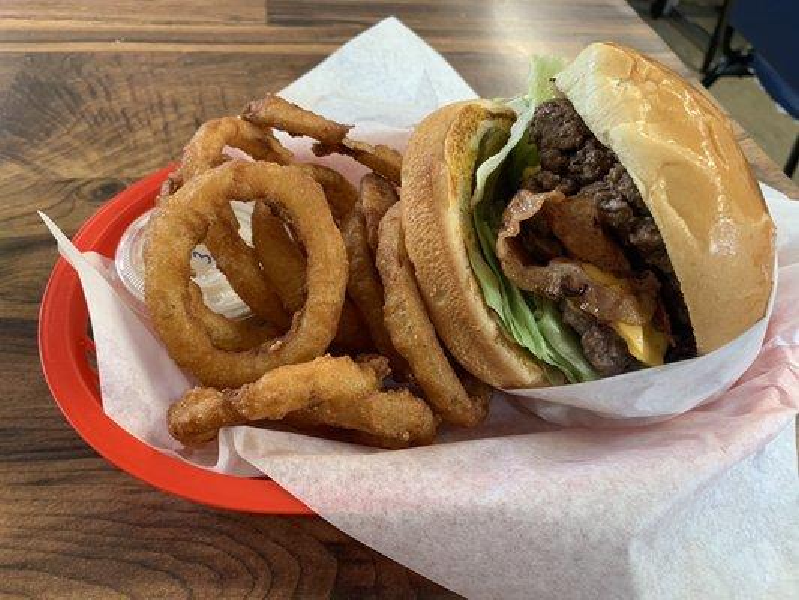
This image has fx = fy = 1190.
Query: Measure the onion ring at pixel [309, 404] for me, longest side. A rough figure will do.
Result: Looks like 84 mm.
